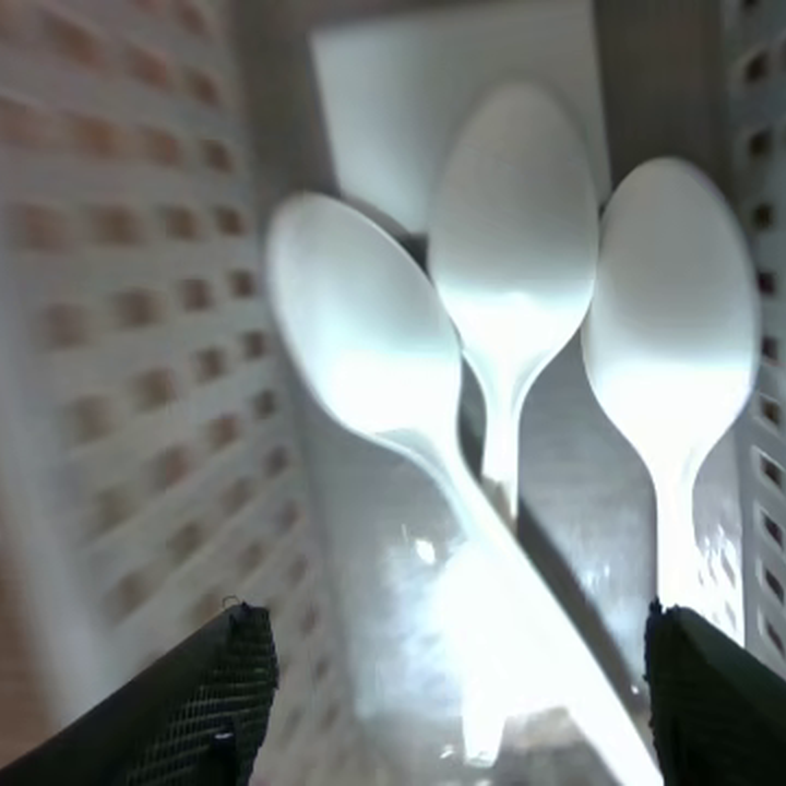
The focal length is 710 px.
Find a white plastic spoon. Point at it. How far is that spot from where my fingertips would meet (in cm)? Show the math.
Where the fingertips would meet: at (443, 645), depth ≈ 9.5 cm
White plastic spoon: at (516, 215), depth ≈ 14.7 cm
Forward = object depth - fingertip depth = 14.7 - 9.5 = 5.2 cm
Right of the fingertips ≈ 1.5 cm
Down from the fingertips ≈ -7.1 cm
Straight-line distance = sqrt(forward^2 + right^2 + down^2) = sqrt(5.2^2 + 1.5^2 + (-7.1)^2) = 8.9 cm
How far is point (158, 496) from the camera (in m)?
0.11
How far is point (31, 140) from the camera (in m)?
0.09
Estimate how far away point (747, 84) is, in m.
0.14
